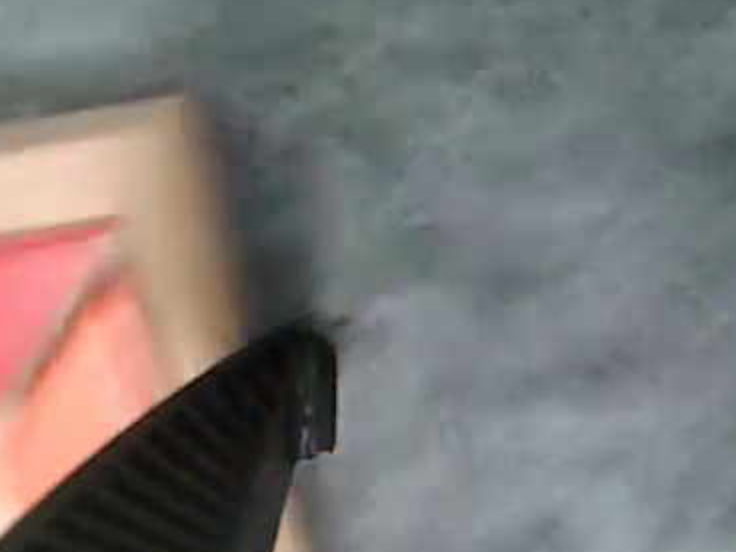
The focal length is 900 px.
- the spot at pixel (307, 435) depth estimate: 11.8 centimetres
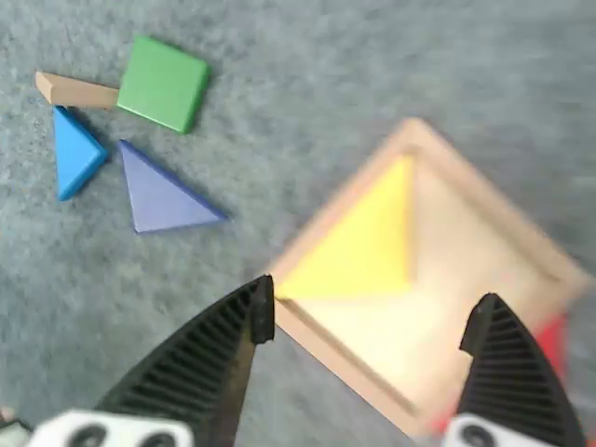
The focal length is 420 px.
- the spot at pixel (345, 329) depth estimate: 22.3 centimetres
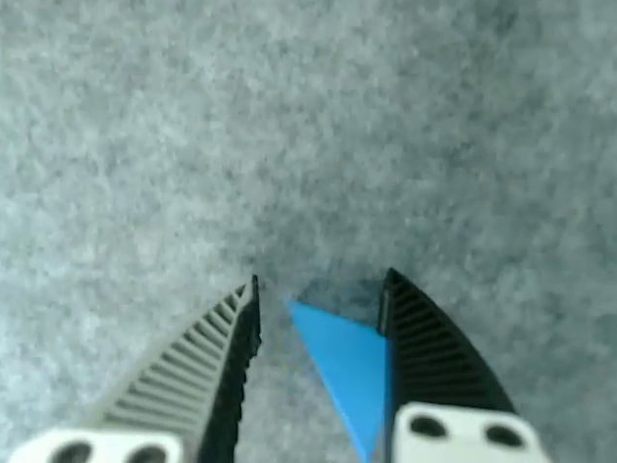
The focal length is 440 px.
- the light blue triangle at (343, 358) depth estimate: 11.2 centimetres
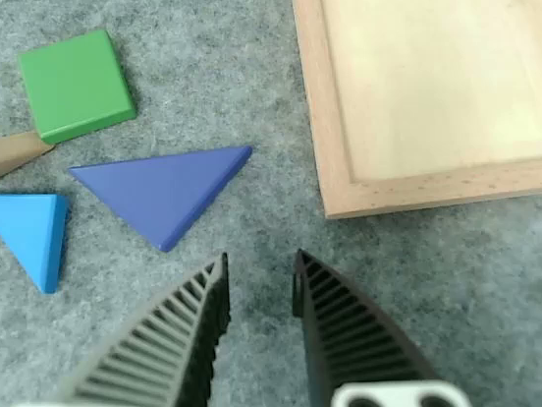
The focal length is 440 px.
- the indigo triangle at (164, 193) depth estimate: 15.5 centimetres
